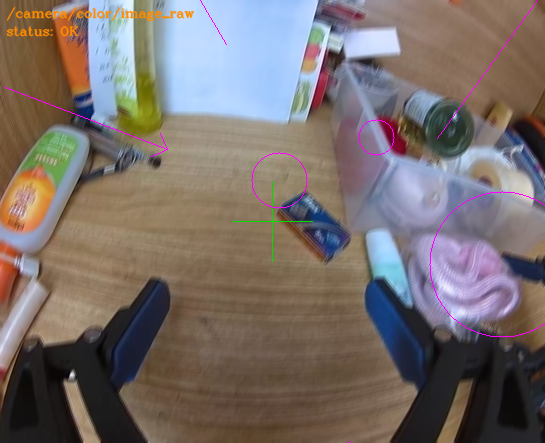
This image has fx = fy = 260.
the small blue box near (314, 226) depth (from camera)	16.8 centimeters
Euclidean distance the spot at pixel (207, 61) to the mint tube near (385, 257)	22.0 centimeters
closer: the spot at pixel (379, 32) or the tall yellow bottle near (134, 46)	the tall yellow bottle near (134, 46)
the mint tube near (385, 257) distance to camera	15.5 centimeters
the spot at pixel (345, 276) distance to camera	15.8 centimeters
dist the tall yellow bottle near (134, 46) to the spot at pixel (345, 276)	23.0 centimeters
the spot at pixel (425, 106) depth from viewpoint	13.6 centimeters
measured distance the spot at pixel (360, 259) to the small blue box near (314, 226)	4.0 centimeters
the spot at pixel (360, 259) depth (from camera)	16.7 centimeters
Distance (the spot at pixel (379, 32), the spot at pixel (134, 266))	32.3 centimeters
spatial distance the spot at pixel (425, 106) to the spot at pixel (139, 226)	20.9 centimeters
